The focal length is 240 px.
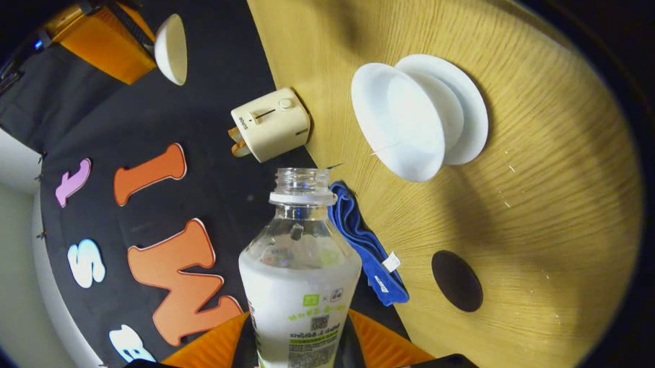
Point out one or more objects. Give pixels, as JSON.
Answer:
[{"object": "table", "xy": [554, 239]}, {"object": "teacup", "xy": [409, 120]}]

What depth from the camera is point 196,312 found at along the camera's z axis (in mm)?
439

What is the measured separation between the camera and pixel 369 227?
452mm

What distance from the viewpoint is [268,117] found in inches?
18.31

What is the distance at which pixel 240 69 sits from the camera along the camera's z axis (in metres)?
0.692

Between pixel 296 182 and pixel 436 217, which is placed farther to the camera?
pixel 436 217

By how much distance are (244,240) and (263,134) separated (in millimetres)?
314

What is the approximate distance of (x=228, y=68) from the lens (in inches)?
26.33

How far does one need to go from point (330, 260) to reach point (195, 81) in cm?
83.5

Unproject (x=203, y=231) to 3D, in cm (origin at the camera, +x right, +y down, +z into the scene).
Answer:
(-33.6, 14.0, 54.9)

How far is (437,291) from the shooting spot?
27.2 cm

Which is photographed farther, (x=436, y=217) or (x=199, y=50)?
(x=199, y=50)

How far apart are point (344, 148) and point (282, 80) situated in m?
0.300

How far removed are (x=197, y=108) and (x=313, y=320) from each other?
2.734 ft

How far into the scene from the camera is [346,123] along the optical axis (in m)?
0.341

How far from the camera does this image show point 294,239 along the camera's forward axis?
0.091m

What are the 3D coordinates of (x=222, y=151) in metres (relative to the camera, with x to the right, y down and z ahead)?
(-0.327, -0.128, 0.675)

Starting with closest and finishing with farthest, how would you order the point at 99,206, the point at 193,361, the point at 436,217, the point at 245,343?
the point at 193,361
the point at 245,343
the point at 436,217
the point at 99,206
